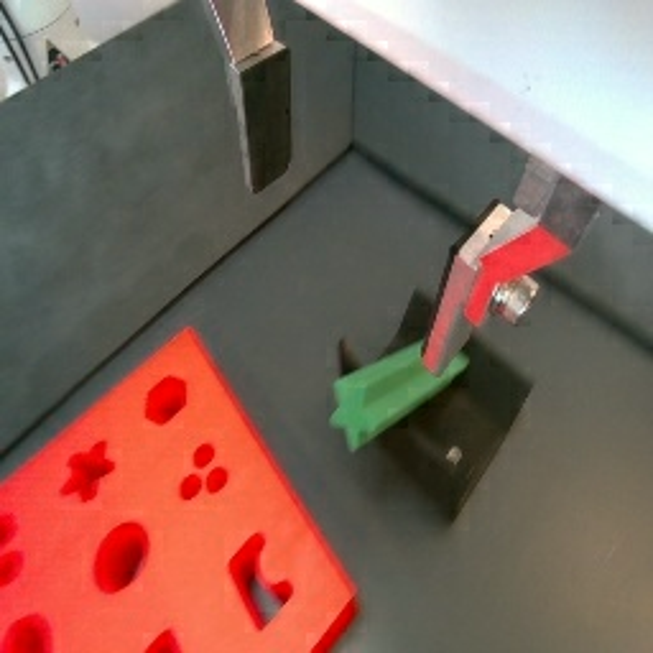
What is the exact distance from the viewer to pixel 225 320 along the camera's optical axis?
1.438 feet

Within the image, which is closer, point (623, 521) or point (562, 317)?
point (623, 521)

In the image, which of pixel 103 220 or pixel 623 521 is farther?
pixel 103 220

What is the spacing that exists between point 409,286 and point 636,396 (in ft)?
0.703

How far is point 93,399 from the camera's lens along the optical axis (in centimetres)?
40.9

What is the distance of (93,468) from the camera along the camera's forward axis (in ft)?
1.077

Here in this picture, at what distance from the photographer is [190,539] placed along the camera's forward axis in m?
0.281

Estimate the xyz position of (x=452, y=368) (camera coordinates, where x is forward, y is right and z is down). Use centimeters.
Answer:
(33.3, 11.2, 2.5)

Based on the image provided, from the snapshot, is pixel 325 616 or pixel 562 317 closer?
pixel 325 616

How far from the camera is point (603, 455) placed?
32.6cm

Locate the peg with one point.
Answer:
(386, 396)

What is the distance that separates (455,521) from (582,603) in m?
0.092

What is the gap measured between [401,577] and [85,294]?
367 millimetres

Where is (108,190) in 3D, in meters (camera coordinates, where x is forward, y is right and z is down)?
(0.421, -0.224, -0.111)

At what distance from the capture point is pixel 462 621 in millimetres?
283

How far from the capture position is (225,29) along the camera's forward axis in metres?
0.118

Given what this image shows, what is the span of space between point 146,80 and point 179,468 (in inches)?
12.76

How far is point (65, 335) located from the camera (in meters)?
0.405
